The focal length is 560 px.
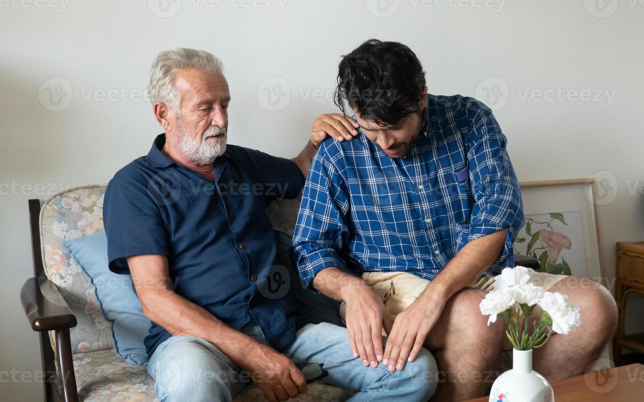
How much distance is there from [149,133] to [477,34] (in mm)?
1590

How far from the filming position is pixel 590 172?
117 inches

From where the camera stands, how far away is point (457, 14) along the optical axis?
262 cm

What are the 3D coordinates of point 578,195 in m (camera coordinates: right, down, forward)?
(1.31, -0.03, 2.87)

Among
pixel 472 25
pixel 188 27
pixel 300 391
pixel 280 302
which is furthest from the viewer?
pixel 472 25

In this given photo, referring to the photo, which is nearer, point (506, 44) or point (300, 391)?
point (300, 391)

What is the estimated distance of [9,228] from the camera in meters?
2.01

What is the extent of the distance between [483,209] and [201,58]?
102 centimetres

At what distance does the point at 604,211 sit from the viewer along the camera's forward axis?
2982 millimetres

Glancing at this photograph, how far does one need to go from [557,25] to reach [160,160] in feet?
7.03

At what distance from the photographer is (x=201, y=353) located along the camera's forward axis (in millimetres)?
1448

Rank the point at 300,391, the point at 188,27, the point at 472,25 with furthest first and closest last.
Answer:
the point at 472,25, the point at 188,27, the point at 300,391

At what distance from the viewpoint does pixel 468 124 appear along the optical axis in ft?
6.17

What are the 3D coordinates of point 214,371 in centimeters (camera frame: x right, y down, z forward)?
(-27, 43, 142)

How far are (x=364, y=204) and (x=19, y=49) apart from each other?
4.33ft

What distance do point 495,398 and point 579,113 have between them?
87.5 inches

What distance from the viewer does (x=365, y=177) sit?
6.05 feet

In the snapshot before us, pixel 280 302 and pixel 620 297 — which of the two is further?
pixel 620 297

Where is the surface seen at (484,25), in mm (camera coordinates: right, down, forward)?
(780, -843, 2686)

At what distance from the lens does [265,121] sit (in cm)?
232

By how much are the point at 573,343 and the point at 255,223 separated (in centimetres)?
103

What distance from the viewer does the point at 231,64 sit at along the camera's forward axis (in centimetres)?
224

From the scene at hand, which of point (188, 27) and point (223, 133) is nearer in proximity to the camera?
point (223, 133)
